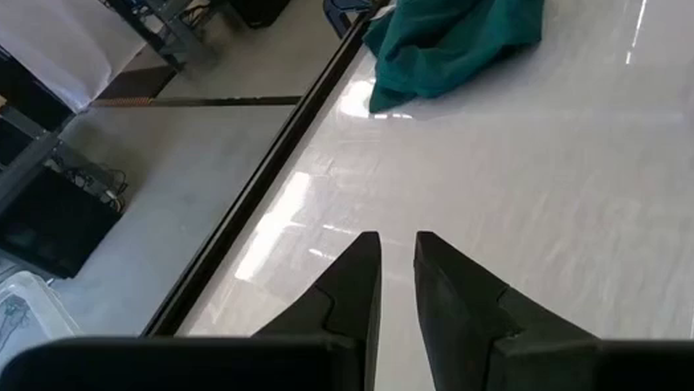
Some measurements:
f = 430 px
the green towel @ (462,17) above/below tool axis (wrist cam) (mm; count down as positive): -61
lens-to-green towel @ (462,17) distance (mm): 463
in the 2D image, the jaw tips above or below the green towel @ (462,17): below
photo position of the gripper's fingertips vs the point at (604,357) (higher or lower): higher
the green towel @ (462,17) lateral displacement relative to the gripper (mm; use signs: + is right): 97
